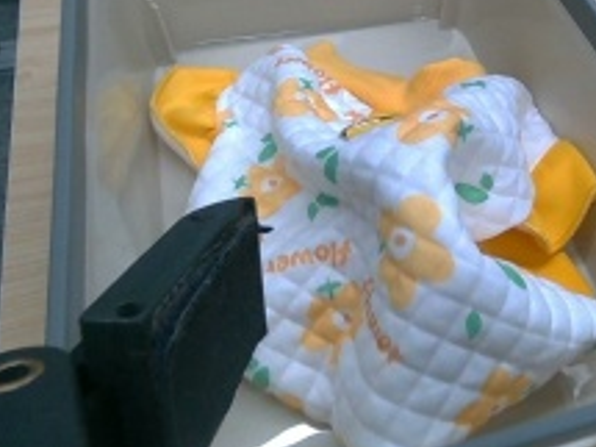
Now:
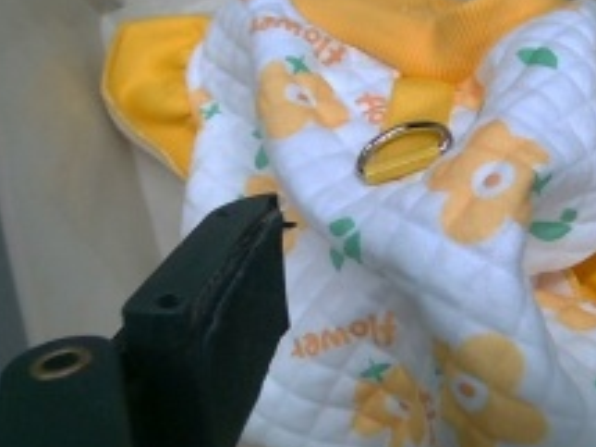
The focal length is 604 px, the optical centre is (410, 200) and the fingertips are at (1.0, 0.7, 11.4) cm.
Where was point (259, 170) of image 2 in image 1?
[260, 163]
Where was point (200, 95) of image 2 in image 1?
[225, 114]
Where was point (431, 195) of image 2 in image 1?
[389, 125]
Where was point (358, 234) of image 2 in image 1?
[337, 153]
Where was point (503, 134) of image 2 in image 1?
[443, 102]
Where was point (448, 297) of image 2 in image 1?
[395, 174]
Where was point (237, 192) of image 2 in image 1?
[238, 177]
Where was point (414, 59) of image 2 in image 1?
[388, 104]
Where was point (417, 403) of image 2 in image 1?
[359, 306]
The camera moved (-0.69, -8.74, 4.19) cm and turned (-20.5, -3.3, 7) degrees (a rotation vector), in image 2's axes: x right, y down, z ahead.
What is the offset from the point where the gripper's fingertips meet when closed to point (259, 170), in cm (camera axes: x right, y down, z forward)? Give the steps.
In image 1: (260, 163)
Lens distortion: small
With the camera's turn undone = (260, 163) rotated by (20.5, 3.3, -7) degrees = (268, -48)
Disparity in y = -48 − 170 = -218 px
Pixels from centre = -48 − 200 = -248 px
Depth = (focal length × move down − pixels from centre × move ahead) / disparity = (604 × (-8.74) − (-248) × 4.19) / (-218) = (-5278.96 − (-1039.12)) / (-218) = -4239.84 / (-218) = 19.4 cm
Right of the camera = (x − centre x) × depth / focal length = (259 − 410) × 19.4 / 604 = -4.8 cm
Down from the camera = (y − centre y) × depth / focal length = (170 − 200) × 19.4 / 604 = -1.0 cm
Offset = (right, down, depth) − fingertips = (-4.8, -1.0, 19.4) − (1.0, 0.7, 11.4) = (-5.8, -1.7, 8.0) cm
If I closed now, would that point be between the fingertips? no
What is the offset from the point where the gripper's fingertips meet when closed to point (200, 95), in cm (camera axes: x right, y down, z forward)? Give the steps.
In image 1: (225, 114)
Lens distortion: small
With the camera's turn undone = (225, 114) rotated by (20.5, 3.3, -7) degrees = (219, -100)
Disparity in y = -100 − 95 = -195 px
Pixels from centre = -100 − 200 = -300 px
Depth = (focal length × move down − pixels from centre × move ahead) / disparity = (604 × (-8.74) − (-300) × 4.19) / (-195) = (-5278.96 − (-1257)) / (-195) = -4021.96 / (-195) = 20.6 cm
Right of the camera = (x − centre x) × depth / focal length = (200 − 410) × 20.6 / 604 = -7.2 cm
Down from the camera = (y − centre y) × depth / focal length = (95 − 200) × 20.6 / 604 = -3.6 cm
Offset = (right, down, depth) − fingertips = (-7.2, -3.6, 20.6) − (1.0, 0.7, 11.4) = (-8.2, -4.3, 9.2) cm
If I closed now, would that point be between the fingertips? no
